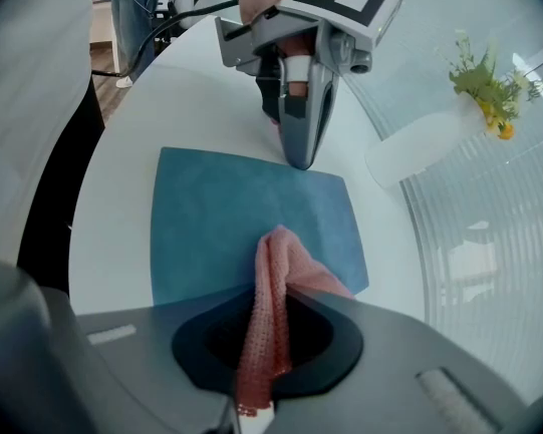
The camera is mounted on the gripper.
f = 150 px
Query: Along the viewing direction, how far away is the cover located at 218,219? I need it in metres.
Result: 0.114 metres.
Query: Is the camera more than 0.2 metres away from the cloth located at 278,268? Return a boolean.
Result: False
Query: How far does the camera sit from point 138,224? I need it in metres.
Result: 0.089 metres.
Query: Depth of point 237,246 from the viewer? I need it in metres.
Result: 0.116 metres.
Query: Which is nearer to us in this shot, point 361,253 or point 189,102?
Result: Point 189,102.
Query: Estimate how far from the lens point 187,95 is. I need it in metres.
Result: 0.138 metres.
